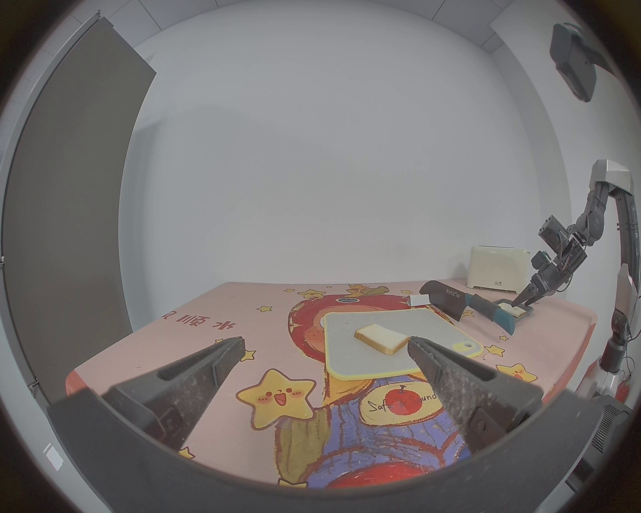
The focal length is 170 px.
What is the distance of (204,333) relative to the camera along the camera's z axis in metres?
0.269

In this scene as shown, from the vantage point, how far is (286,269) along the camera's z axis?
0.638m

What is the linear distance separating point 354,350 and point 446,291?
276 mm

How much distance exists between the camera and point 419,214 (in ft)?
2.138

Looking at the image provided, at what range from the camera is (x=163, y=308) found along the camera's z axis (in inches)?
24.40

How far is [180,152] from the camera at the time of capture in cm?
56.9

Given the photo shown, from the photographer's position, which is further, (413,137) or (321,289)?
(413,137)

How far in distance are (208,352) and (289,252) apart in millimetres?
570

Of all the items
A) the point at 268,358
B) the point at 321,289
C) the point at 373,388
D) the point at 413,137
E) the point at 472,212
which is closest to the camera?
the point at 373,388

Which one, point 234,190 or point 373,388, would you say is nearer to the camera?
point 373,388

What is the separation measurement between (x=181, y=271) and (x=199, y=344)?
21.55 inches

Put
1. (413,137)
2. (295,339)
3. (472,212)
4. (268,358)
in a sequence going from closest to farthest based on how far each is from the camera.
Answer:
1. (268,358)
2. (295,339)
3. (413,137)
4. (472,212)

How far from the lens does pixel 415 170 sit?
2.085 ft

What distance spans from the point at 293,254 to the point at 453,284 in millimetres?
641

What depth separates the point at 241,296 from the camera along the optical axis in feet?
1.594

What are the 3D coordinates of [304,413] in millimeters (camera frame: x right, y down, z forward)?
(-15, 158, 136)

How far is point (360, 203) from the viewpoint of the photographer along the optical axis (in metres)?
0.634

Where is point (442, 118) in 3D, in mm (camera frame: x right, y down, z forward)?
(613, -688, 612)

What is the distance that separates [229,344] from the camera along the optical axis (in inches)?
3.31

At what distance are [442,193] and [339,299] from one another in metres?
0.655

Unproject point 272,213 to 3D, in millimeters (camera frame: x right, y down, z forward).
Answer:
(-173, -156, 619)

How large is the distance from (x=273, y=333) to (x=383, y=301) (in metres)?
0.307
